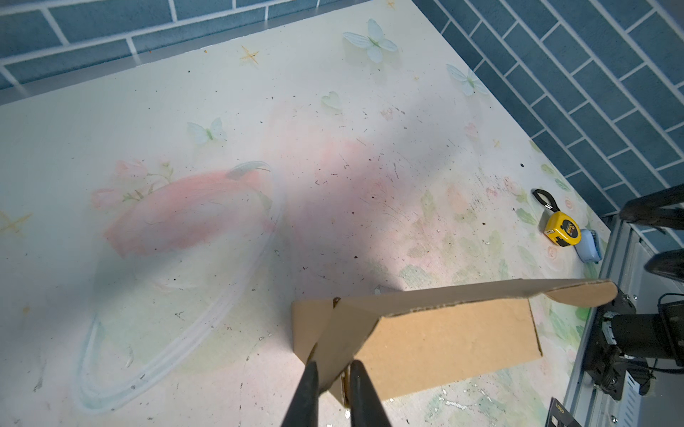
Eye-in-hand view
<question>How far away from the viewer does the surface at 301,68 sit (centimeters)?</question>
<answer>Looks like 39.2 cm.</answer>
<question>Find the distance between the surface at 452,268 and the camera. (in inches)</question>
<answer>Roughly 14.4 in from the viewpoint.</answer>
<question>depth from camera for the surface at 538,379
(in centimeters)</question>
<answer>Somewhere near 35.6 cm.</answer>
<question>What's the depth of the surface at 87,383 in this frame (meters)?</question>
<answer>The depth is 0.204 m.</answer>
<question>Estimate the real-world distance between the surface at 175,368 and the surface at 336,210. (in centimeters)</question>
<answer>I get 23.7 cm.</answer>
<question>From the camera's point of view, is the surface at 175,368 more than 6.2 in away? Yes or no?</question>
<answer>yes</answer>
